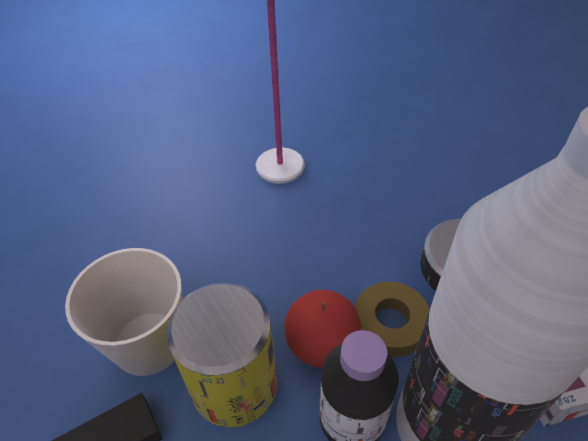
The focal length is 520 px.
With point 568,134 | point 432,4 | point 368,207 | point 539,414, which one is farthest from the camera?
point 432,4

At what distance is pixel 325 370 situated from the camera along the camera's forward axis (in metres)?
0.368

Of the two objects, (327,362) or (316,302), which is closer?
(327,362)

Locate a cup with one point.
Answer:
(127, 308)

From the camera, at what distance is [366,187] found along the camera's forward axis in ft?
1.990

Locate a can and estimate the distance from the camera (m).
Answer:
(224, 353), 0.356 m

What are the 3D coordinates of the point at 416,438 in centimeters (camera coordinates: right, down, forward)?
(9.1, 16.2, 38.7)

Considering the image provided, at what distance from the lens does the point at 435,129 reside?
0.672 metres

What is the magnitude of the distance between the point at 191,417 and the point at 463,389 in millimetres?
242

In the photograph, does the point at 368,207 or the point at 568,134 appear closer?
the point at 368,207

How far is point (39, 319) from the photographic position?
1.649 ft

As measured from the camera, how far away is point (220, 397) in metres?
0.379

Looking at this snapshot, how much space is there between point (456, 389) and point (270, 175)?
365 millimetres

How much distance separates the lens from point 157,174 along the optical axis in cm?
62.9

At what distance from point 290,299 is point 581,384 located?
0.255m

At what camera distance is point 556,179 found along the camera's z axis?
0.695 ft

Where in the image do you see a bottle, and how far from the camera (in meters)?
(357, 389), 0.347 meters

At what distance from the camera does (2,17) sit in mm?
884

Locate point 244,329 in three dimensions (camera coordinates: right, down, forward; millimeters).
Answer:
(-35, 77, 368)

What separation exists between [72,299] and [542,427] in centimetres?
39.6
